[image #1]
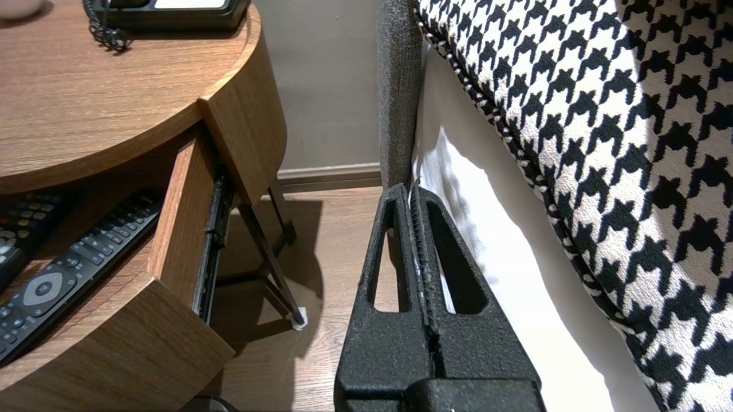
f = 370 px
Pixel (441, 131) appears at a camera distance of 40 cm.
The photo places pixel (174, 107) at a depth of 33 cm.
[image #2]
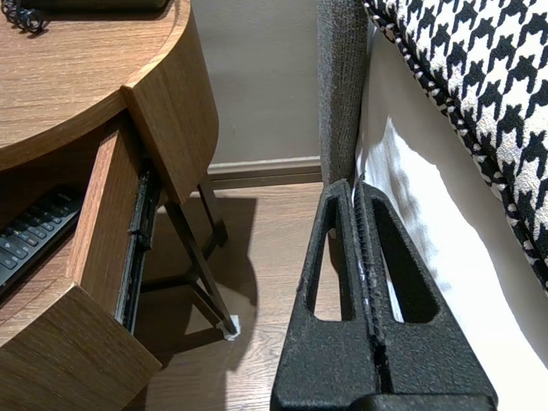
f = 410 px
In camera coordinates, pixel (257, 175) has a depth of 104 cm.
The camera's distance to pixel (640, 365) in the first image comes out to 18 cm.
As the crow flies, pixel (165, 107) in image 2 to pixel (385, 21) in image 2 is 22 cm.
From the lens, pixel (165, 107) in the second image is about 39 cm away.
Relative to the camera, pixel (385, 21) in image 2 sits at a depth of 35 cm.
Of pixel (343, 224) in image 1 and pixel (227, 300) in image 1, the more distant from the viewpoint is pixel (343, 224) in image 1.
